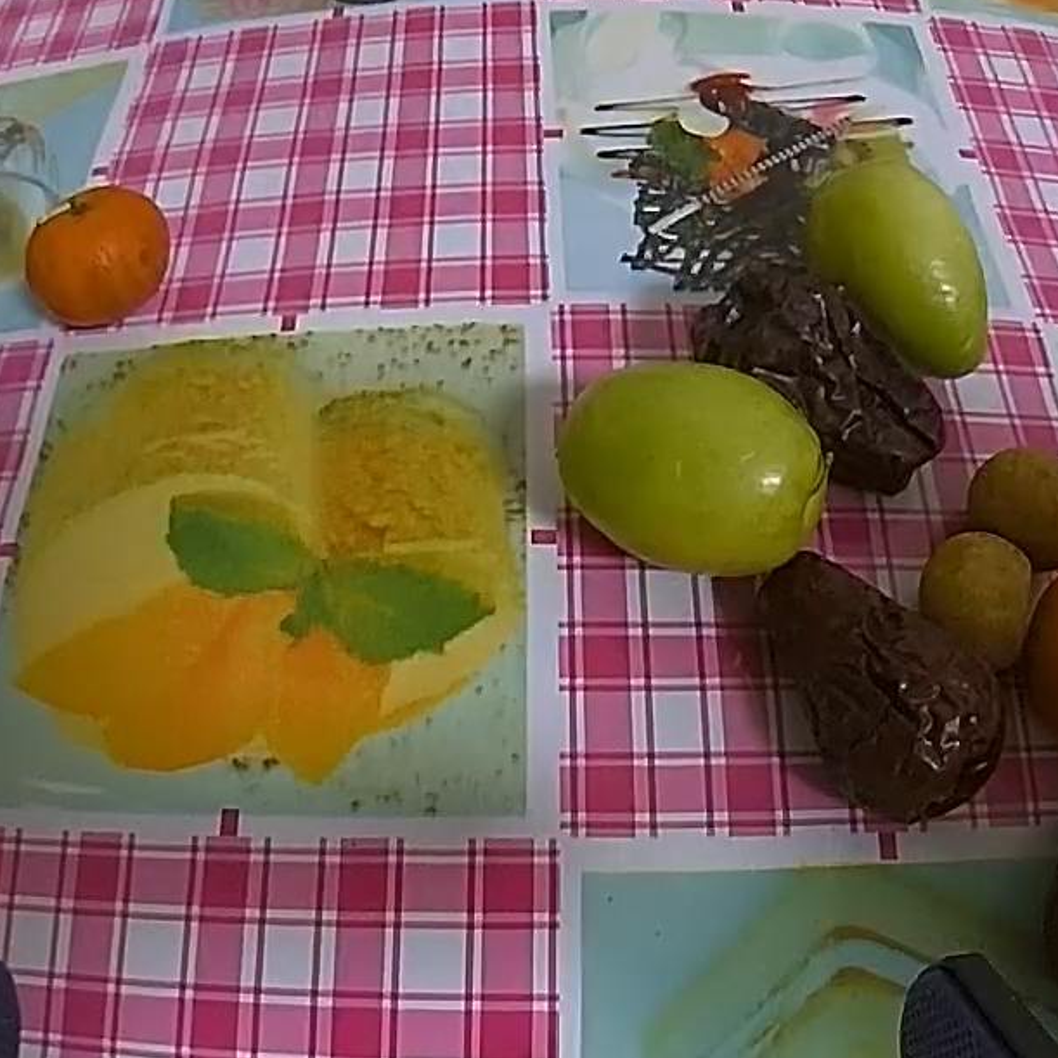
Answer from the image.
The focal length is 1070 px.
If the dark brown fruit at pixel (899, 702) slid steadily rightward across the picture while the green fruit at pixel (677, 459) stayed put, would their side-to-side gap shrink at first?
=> no
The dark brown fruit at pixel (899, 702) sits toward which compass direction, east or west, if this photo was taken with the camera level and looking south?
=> west
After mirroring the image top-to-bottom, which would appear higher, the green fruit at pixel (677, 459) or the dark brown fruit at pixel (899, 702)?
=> the dark brown fruit
